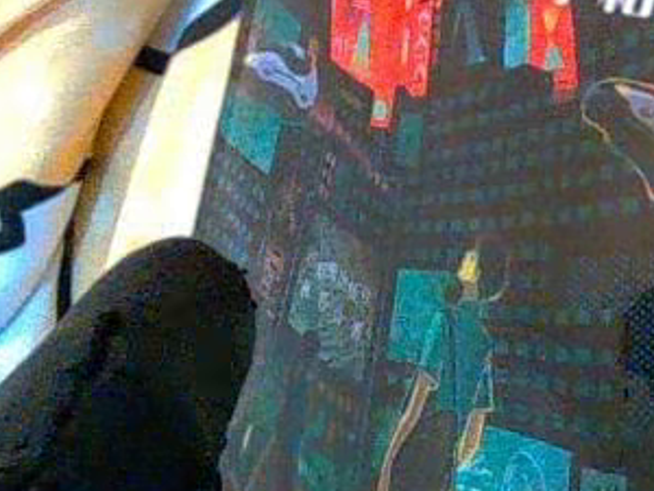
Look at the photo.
### How far apart are the book at 604,177 and the spot at pixel 524,114 in real space, point to point?
About 1.6 cm.

### How much farther away does the spot at pixel 20,125 sit than the book at 604,177?
About 13.0 cm.

### The spot at pixel 524,114 or the spot at pixel 107,127: which one is farther away from the camera?
The spot at pixel 107,127.

### What's the depth of the spot at pixel 613,400 in this frame?
About 9.8 cm.

### Is the spot at pixel 271,49 out past 10 cm from the camera?
Yes.

